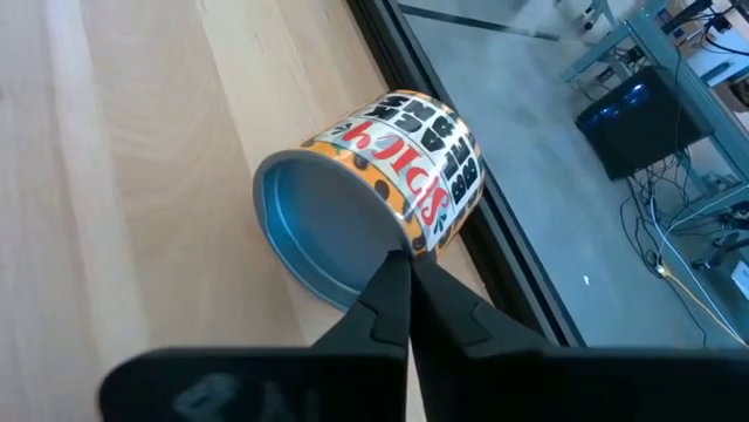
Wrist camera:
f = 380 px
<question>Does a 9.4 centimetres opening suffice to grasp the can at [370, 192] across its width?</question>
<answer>Yes.</answer>
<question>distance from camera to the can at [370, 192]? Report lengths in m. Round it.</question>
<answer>0.11 metres.</answer>
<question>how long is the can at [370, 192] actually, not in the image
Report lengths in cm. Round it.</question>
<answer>8 centimetres.</answer>
